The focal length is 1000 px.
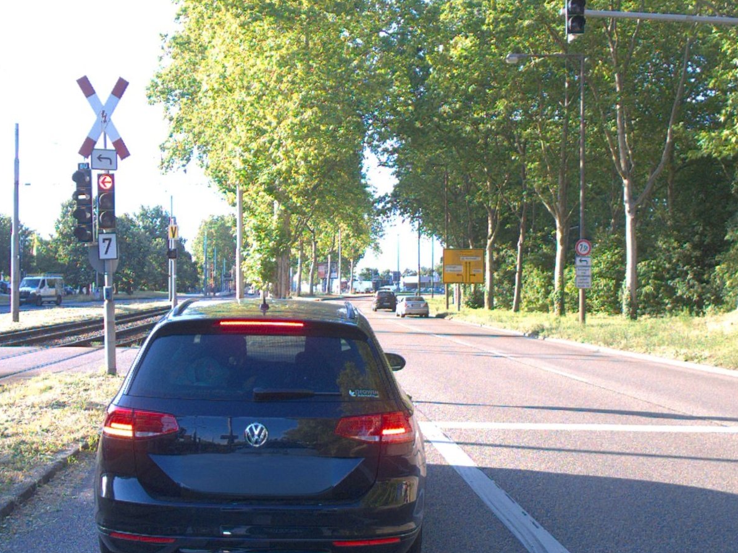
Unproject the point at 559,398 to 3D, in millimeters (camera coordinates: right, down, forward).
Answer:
(2819, 1728, 14962)

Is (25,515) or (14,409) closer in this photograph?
(25,515)

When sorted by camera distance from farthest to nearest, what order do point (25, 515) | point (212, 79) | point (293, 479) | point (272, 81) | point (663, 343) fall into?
point (212, 79), point (272, 81), point (663, 343), point (25, 515), point (293, 479)

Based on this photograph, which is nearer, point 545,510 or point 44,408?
point 545,510

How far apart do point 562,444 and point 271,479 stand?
6.31m

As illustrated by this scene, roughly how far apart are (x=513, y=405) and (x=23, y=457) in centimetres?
765

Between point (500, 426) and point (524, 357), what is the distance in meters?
13.2

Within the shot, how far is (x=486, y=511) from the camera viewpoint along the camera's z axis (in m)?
7.22

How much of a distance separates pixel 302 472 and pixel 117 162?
1148 centimetres

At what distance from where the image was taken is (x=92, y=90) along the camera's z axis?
15.1m

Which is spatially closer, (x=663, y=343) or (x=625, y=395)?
(x=625, y=395)

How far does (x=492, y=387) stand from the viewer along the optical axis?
53.6 feet

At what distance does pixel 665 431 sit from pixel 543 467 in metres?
3.24

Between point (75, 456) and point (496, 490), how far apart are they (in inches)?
139

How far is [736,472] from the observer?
9.01m

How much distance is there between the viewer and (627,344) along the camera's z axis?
28.5m

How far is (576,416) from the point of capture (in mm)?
12721

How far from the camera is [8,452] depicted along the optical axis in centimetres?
820

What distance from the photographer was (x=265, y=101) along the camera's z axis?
3718 centimetres

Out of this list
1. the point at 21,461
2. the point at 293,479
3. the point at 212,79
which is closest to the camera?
the point at 293,479

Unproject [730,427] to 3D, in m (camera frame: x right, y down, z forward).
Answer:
(4.28, 1.71, 12.09)

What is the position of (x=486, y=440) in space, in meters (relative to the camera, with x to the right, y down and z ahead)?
(1.22, 1.64, 10.51)

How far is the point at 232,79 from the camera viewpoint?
39.9 metres
